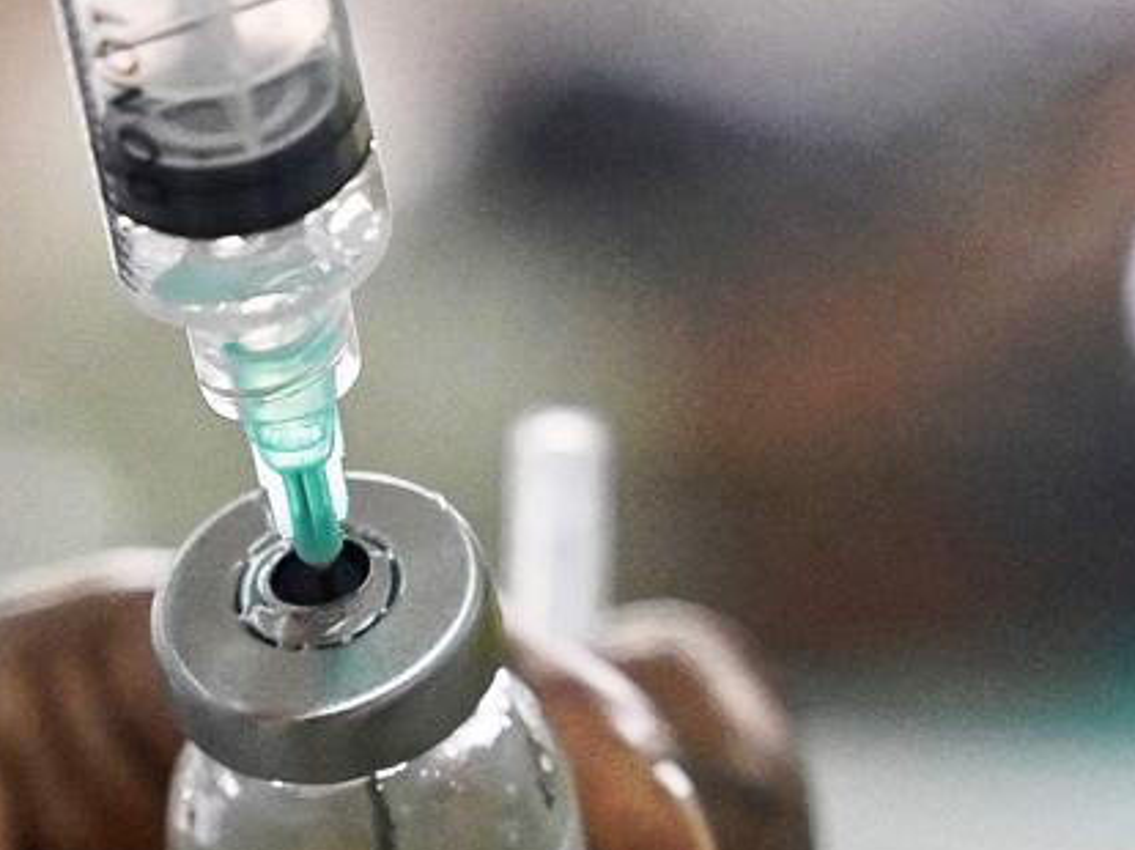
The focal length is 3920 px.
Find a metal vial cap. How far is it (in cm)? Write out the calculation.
Pixel: (333, 645)
Edges: (165, 678), (494, 601)
Size in the image = √((494 - 165)² + (678 - 601)²) = 338 px
True size ≈ 1.8 cm
Distance = focal length × true size / size in the image = 3920 × 1.8 / 338 = 20.9 cm
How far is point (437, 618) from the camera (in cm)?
20.8
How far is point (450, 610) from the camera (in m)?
0.208
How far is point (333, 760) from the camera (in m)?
0.205
